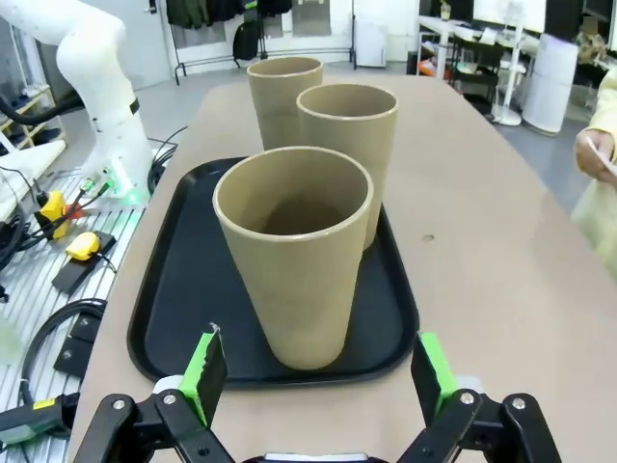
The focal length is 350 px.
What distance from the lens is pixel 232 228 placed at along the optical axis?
0.16m

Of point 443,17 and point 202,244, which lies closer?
point 202,244

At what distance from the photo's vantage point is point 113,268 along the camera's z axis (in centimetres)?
55.9

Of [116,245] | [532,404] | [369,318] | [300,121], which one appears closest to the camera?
[532,404]

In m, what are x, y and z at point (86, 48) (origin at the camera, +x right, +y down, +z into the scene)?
(-0.392, -0.338, 0.450)

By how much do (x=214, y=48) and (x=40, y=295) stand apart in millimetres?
3790

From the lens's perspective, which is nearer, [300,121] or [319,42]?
[300,121]

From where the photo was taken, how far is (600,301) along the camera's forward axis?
29.5 centimetres

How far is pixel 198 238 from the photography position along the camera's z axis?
0.39 metres

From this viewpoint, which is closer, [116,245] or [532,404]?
[532,404]

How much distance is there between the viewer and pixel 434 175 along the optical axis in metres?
0.47

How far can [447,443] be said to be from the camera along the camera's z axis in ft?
0.23

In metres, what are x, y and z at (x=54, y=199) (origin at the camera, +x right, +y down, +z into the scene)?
(-0.550, -0.094, 0.603)

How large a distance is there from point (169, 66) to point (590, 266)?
4.22m

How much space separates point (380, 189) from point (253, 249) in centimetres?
18.5

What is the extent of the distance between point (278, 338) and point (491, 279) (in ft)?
0.76

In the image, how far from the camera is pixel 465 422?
7.8 centimetres

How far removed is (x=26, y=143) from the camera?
2318 millimetres

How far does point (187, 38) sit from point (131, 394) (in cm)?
411.0

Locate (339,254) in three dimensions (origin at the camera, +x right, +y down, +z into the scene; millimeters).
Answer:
(14, 5, 172)

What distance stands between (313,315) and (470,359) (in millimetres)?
161

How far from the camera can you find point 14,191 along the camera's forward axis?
67.0 centimetres

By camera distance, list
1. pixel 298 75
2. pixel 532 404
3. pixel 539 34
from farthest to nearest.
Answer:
pixel 539 34
pixel 298 75
pixel 532 404
